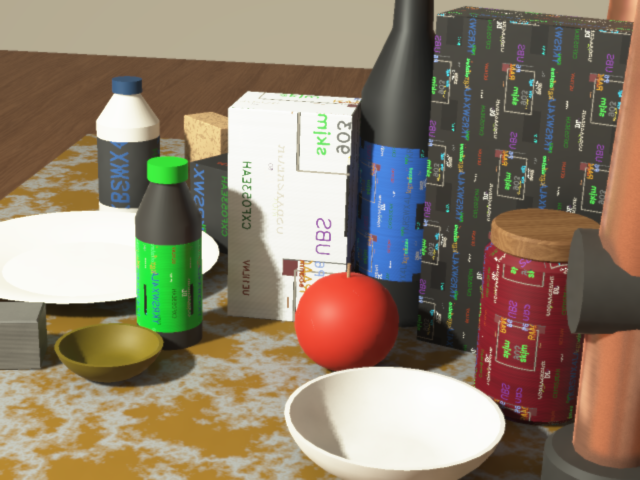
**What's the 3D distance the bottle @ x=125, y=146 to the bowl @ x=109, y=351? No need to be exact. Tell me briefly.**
About 0.34 meters apart.

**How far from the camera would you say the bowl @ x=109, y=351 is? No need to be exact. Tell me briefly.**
Looks like 0.87 meters.

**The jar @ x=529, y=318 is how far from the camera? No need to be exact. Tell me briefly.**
The jar @ x=529, y=318 sits about 0.76 meters away.

